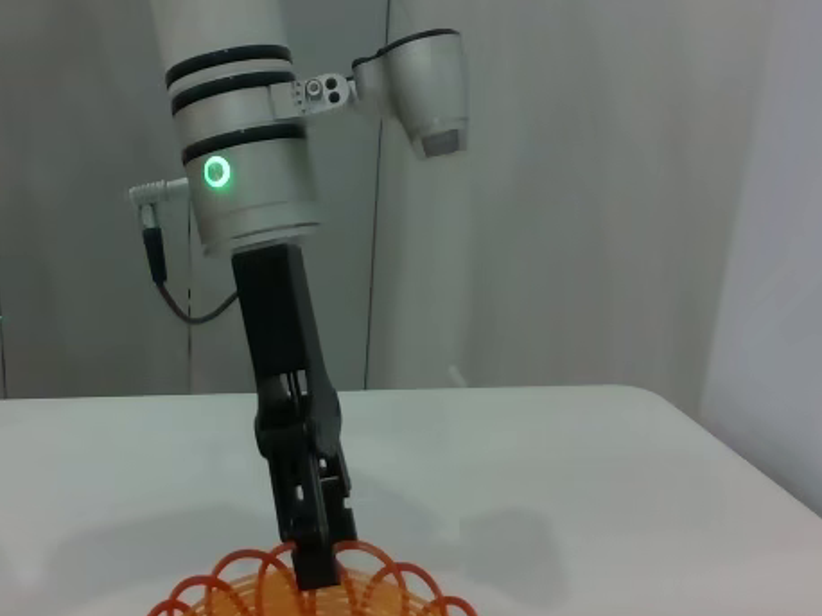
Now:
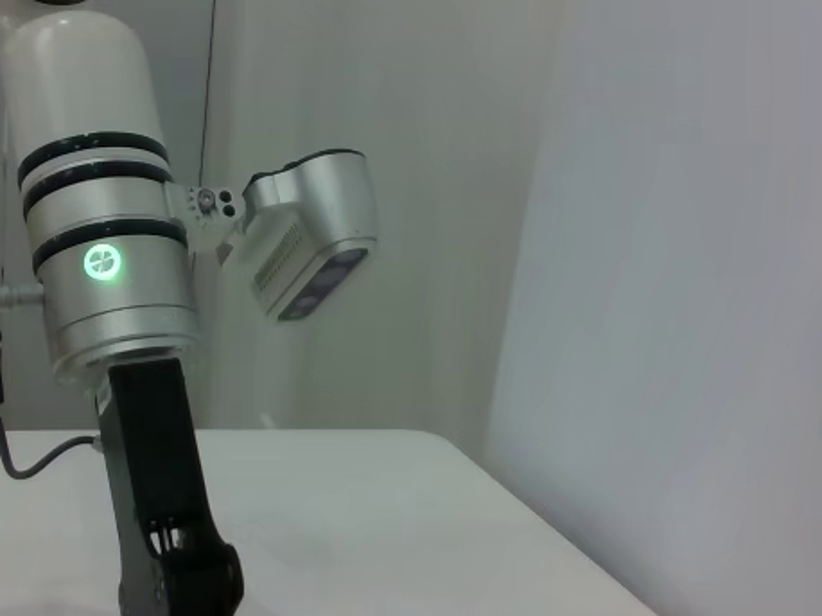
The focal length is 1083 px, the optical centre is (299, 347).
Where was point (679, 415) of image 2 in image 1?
out of view
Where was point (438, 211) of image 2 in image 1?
[642, 153]
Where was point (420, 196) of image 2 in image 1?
[621, 139]
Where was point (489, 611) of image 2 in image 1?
[717, 585]
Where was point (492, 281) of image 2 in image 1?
[706, 227]
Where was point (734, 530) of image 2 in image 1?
out of view
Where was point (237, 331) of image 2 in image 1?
[422, 287]
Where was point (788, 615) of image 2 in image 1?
out of view
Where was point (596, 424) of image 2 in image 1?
out of view
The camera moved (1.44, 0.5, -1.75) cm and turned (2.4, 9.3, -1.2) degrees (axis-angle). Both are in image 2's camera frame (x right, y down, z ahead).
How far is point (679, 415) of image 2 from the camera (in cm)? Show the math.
In image 1: out of view, so can't triangulate
Depth: about 69.2 cm
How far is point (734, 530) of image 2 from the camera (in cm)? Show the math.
In image 1: out of view, so can't triangulate
Depth: about 64.4 cm
